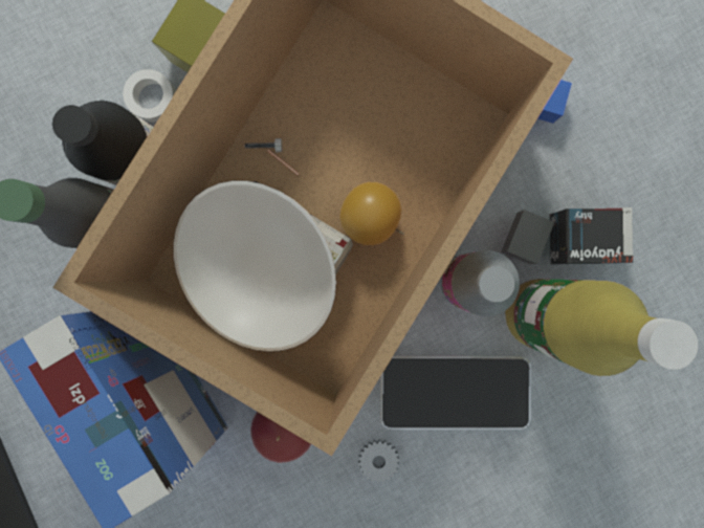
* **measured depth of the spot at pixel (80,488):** 47.9 cm
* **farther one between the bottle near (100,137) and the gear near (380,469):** the gear
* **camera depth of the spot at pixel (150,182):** 54.1 cm
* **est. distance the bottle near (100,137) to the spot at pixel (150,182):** 5.2 cm
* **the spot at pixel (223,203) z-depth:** 59.0 cm
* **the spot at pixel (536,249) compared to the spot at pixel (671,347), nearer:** the spot at pixel (671,347)
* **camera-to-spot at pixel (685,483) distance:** 66.8 cm
